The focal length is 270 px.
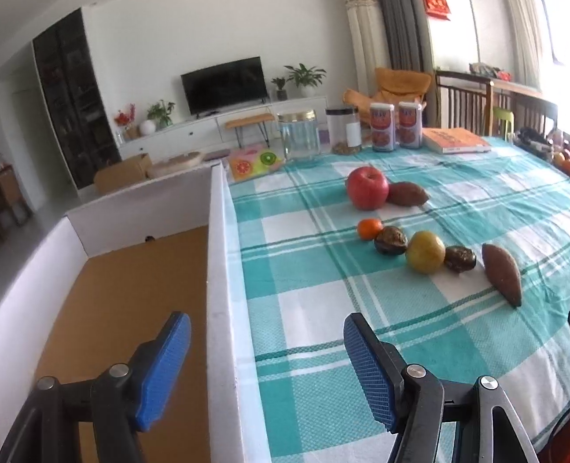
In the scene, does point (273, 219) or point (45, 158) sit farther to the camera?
point (45, 158)

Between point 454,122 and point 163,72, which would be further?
point 163,72

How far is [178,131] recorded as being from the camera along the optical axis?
101.00 inches

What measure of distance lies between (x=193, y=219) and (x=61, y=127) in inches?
128.69

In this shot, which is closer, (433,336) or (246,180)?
(433,336)

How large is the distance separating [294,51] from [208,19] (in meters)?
0.995

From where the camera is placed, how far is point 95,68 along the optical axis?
6.539 ft

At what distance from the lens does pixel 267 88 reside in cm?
264.6

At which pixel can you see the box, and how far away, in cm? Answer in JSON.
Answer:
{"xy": [221, 306], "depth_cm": 15.8}

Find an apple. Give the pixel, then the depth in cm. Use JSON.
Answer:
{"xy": [367, 187], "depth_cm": 38.4}

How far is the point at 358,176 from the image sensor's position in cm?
39.2

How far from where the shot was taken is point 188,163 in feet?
8.027

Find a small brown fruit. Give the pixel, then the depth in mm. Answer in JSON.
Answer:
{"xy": [407, 194], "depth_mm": 394}

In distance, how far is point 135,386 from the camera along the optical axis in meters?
0.060

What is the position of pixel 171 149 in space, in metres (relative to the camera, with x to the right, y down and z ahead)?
(-1.199, -0.894, 2.639)

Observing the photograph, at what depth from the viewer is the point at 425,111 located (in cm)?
224.4

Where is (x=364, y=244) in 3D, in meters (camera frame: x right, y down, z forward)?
(0.105, 0.016, 0.348)

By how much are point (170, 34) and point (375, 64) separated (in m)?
2.157

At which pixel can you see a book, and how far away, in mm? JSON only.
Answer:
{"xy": [456, 139], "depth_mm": 616}

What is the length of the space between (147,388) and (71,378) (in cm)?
26.8

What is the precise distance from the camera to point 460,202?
39.6 centimetres
